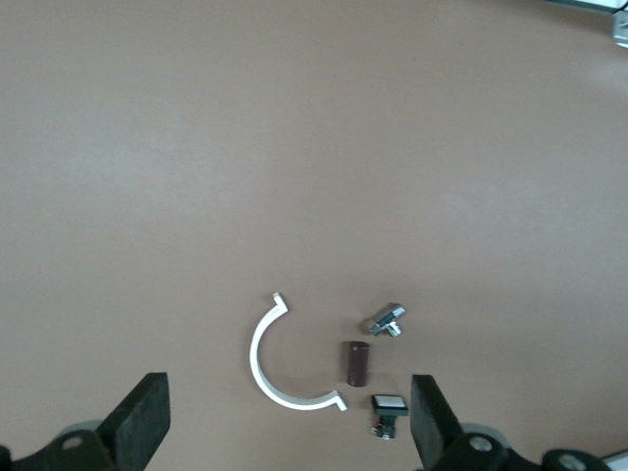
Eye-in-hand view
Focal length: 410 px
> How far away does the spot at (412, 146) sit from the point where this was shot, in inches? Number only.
24.3
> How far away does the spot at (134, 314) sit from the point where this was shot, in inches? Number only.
23.5
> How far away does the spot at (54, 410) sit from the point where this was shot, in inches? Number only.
23.4
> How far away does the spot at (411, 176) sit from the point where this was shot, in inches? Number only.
24.4
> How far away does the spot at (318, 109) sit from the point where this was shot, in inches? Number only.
23.8
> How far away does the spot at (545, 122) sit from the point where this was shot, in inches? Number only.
24.8
